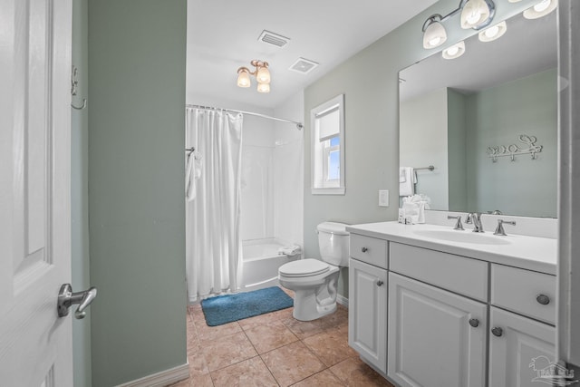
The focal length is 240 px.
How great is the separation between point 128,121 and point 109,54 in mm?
333

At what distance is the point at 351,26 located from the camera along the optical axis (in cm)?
182

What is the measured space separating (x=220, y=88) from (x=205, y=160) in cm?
103

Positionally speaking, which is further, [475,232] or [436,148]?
[436,148]

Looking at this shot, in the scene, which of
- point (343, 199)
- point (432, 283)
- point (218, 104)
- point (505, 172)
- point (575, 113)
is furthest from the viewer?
point (218, 104)

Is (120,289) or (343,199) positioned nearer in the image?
(120,289)

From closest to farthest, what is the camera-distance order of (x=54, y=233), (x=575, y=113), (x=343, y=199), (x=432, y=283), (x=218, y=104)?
(x=575, y=113) < (x=54, y=233) < (x=432, y=283) < (x=343, y=199) < (x=218, y=104)

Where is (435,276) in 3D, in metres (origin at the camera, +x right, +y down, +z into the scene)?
(0.64, 0.37, 1.08)

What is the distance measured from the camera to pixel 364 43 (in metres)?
2.02

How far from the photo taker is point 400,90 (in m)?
1.82

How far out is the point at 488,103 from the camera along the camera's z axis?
1376mm

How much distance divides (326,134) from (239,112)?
37.7 inches

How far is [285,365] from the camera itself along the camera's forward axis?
4.99 ft

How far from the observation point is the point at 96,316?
1226 mm

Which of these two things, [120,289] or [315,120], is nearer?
[120,289]

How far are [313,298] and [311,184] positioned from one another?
123cm

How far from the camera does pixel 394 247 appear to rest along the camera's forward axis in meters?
1.27

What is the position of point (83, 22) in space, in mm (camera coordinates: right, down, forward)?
(-943, -783, 1118)

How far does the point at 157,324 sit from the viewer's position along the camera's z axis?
1363mm

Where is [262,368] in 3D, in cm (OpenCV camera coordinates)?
(-17, 107, 150)

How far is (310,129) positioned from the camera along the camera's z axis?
109 inches

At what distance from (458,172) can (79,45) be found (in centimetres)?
204

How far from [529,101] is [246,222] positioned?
299 cm
